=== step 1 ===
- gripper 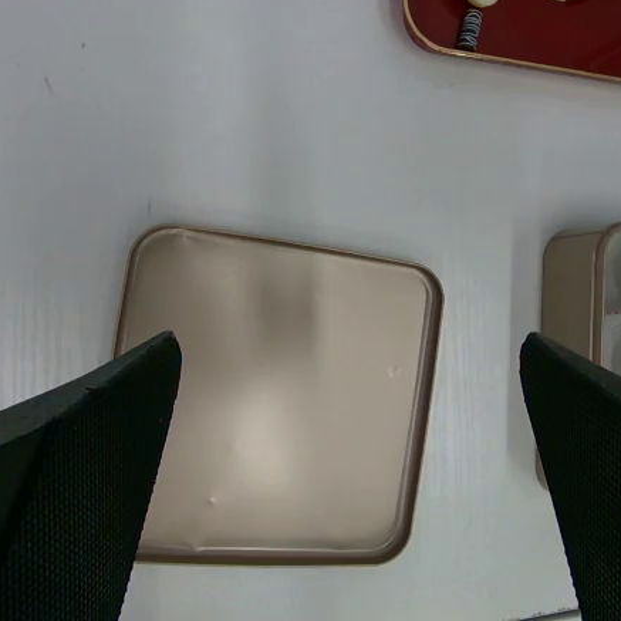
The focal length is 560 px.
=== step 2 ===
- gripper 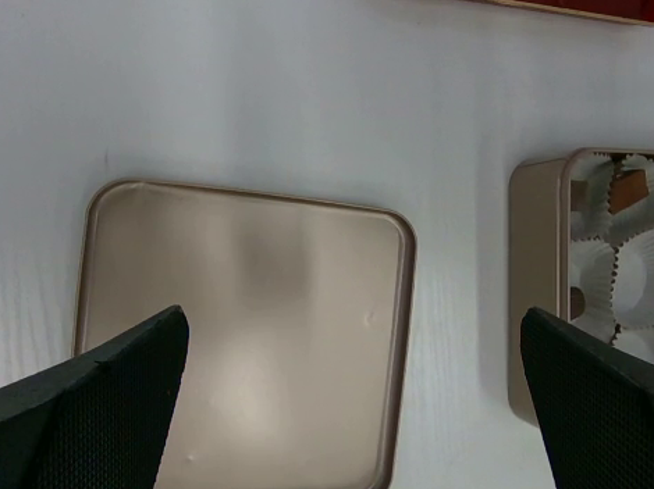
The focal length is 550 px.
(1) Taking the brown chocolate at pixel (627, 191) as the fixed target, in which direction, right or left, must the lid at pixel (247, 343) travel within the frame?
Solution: Right
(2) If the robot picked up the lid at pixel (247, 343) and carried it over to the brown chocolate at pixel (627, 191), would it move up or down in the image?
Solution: Up
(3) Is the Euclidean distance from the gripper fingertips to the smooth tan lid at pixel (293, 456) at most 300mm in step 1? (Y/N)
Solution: Y
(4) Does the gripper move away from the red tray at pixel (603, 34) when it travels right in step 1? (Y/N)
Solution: N
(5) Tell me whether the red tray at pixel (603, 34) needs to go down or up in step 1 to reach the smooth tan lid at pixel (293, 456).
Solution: Down
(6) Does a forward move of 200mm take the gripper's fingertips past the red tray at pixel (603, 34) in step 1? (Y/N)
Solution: N
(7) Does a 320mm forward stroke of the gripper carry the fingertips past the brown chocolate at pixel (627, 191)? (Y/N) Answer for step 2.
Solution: Y
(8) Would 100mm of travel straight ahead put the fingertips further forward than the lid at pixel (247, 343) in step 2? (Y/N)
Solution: Y
